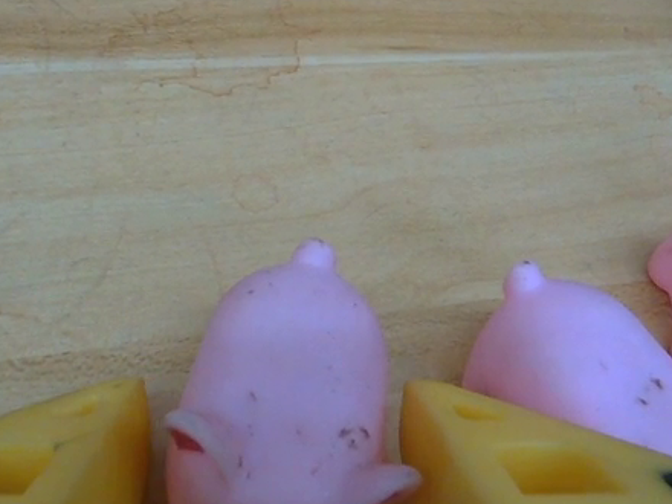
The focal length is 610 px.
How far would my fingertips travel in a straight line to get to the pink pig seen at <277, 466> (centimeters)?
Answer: I'd put it at 2.0cm.
